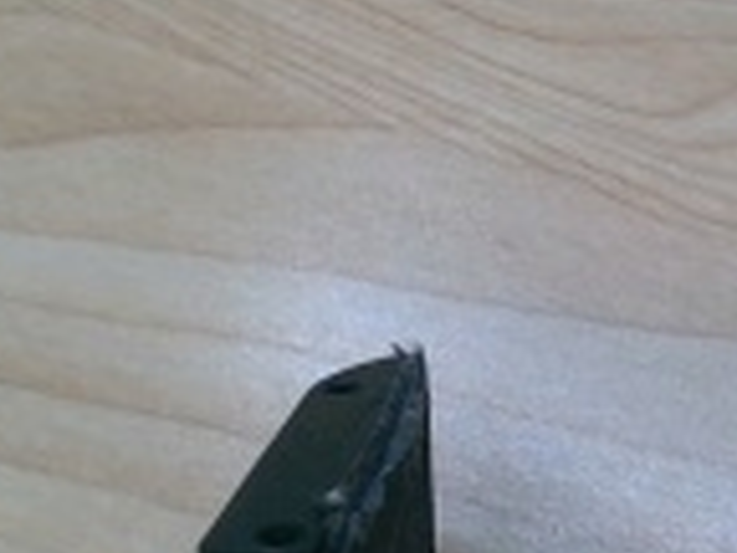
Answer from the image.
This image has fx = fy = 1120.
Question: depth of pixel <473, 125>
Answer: Maybe 5.6 in.

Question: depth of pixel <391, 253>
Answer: Maybe 5.2 in.

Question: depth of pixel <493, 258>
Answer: Maybe 5.1 in.

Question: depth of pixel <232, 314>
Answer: Maybe 5.2 in.

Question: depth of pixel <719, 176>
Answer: Maybe 5.2 in.

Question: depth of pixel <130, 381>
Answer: Maybe 5.1 in.

